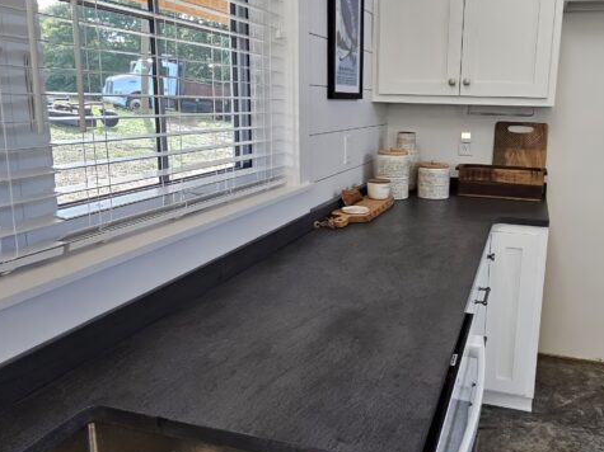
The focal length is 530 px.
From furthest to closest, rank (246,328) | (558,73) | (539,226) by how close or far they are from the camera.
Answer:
(558,73)
(539,226)
(246,328)

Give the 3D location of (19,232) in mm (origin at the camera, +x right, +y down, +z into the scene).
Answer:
(-439, 9, 928)

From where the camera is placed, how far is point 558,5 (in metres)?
2.14

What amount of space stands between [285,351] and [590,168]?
2.17 metres

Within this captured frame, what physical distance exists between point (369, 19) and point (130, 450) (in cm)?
210

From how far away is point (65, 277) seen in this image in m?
0.97

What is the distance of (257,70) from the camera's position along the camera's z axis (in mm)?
1616

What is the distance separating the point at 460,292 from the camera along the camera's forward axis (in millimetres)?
1319

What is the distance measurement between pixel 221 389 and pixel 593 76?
241cm

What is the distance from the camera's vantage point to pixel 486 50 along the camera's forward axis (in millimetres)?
2310

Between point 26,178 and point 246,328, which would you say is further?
point 246,328

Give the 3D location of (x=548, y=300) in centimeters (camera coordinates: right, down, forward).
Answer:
(136, 41, 273)

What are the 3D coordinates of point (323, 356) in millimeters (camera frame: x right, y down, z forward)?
(51, 248, 1027)

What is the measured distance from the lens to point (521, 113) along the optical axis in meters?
2.55

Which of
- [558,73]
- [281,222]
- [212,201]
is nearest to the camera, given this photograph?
[212,201]

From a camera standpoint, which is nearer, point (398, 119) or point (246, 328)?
point (246, 328)

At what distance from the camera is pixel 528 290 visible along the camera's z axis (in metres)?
2.18

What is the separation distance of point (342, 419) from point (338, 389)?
0.09 m

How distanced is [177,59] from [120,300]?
0.54 meters

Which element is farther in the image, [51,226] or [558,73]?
[558,73]

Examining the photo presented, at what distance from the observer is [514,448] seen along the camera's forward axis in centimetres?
211

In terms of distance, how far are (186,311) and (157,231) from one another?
8.1 inches

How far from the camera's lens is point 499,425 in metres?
2.26
